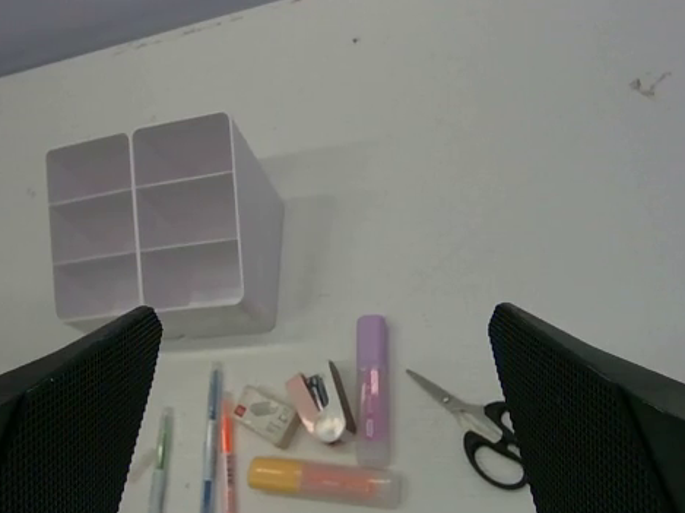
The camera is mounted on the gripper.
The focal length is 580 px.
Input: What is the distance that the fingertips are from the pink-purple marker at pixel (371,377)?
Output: ~315mm
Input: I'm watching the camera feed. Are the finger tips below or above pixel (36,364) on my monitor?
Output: above
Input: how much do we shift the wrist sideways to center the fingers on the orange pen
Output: left: 79mm
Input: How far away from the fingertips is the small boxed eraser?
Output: ~339mm
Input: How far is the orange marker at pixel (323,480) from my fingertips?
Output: ~316mm
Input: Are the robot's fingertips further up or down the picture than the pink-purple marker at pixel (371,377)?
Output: up
